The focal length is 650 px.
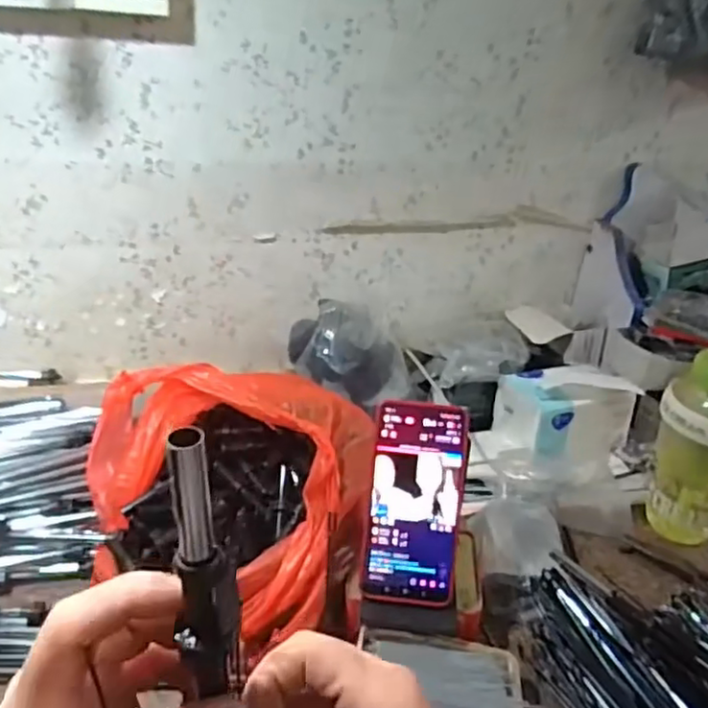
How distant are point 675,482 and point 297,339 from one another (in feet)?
1.518

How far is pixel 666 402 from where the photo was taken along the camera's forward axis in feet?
2.232

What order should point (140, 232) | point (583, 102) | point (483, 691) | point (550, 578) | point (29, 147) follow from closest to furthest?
1. point (483, 691)
2. point (550, 578)
3. point (29, 147)
4. point (140, 232)
5. point (583, 102)

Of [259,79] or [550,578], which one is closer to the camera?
[550,578]

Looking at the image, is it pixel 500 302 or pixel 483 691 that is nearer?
pixel 483 691

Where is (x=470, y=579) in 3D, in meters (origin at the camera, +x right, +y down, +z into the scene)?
(0.106, 0.205, 0.594)

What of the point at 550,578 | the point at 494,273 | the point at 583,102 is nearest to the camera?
the point at 550,578

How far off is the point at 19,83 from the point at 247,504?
1.578 feet

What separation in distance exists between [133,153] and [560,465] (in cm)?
59.4

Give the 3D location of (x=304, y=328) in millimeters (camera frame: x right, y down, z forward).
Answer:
(-61, -32, 811)

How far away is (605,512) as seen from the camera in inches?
28.89

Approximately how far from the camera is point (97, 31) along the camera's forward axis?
0.658m

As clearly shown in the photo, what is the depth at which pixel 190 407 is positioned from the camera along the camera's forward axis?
65.0 cm

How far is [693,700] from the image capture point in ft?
1.704

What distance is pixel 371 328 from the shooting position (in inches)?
31.32

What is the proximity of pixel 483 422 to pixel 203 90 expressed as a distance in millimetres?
521

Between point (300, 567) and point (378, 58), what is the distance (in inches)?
21.93

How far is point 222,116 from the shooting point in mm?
732

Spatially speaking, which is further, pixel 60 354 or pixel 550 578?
pixel 60 354

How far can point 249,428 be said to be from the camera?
0.700 meters

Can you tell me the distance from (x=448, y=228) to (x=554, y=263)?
185 mm

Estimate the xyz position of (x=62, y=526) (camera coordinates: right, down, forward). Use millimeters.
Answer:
(-287, 170, 645)

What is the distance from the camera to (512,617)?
0.610 meters
